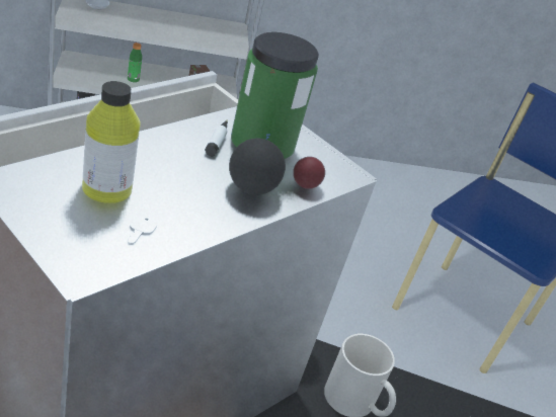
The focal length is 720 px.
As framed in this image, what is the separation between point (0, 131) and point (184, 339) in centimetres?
35.1

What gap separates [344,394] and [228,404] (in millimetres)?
217

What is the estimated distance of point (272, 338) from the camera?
100.9 cm

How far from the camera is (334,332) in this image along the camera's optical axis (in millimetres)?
2557

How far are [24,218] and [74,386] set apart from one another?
0.18m

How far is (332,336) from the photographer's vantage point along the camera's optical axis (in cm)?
253.9

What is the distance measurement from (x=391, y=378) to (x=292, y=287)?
41.3 cm

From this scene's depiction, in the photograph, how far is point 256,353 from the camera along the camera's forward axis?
39.45 inches

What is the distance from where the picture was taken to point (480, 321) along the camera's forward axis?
2.79 metres

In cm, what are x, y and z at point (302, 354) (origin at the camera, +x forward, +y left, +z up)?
(111.9, -3.8, -22.9)

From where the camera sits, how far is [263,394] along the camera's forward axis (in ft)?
3.63

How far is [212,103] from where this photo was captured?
1.12 m

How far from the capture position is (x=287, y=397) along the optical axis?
118.4 centimetres

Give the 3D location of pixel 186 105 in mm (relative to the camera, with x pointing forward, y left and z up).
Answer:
(1085, 139, 156)

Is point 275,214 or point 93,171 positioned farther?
point 275,214

